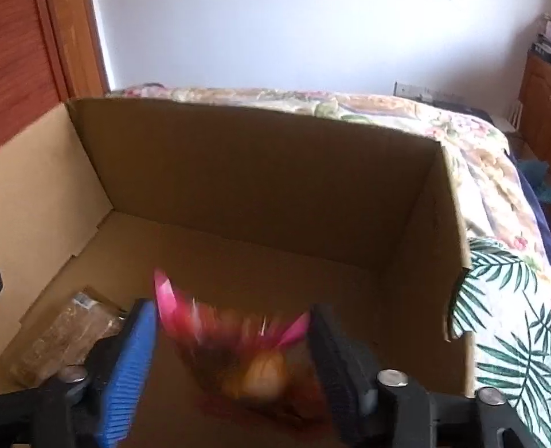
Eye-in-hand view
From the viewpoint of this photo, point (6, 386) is 183 mm away.
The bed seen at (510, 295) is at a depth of 259 mm.
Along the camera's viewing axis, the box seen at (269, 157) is 240 mm out.
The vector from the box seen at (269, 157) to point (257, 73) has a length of 1823 mm.
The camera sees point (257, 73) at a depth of 1874 mm.
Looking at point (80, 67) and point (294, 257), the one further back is point (80, 67).
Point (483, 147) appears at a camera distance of 932 mm.
